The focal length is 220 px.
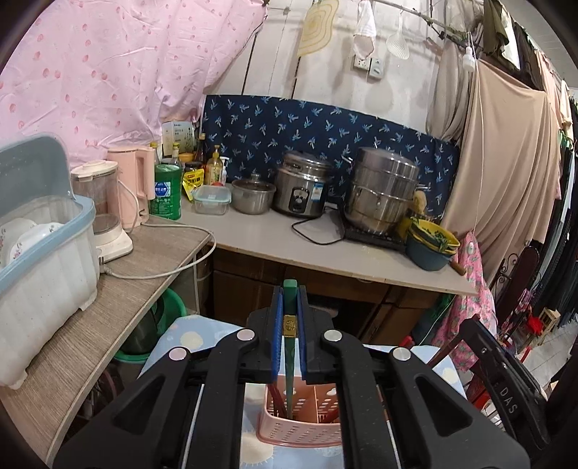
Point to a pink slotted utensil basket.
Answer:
(300,431)

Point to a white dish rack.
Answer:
(40, 260)

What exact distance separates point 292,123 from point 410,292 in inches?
37.57

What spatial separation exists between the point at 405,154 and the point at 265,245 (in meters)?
0.886

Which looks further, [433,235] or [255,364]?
[433,235]

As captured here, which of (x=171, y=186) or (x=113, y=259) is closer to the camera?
(x=113, y=259)

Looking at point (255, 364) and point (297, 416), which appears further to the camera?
point (297, 416)

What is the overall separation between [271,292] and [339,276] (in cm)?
27.8

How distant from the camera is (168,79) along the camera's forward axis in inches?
26.33

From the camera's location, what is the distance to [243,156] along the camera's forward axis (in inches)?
45.34

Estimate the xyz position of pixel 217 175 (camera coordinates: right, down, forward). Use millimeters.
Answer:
(-344, -280, 1001)

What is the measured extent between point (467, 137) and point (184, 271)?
1434mm

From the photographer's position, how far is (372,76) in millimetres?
935

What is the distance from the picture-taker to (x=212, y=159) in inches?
38.29

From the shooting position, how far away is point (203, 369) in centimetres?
6.1

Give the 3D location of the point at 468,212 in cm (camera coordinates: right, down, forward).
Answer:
(98.0, -11.9, 92.2)

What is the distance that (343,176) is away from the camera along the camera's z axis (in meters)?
1.112

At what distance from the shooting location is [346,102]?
3.397 ft

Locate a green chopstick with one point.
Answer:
[290,346]

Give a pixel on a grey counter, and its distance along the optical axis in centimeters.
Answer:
(325, 253), 73.0 centimeters

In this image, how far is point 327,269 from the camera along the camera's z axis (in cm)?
65.7
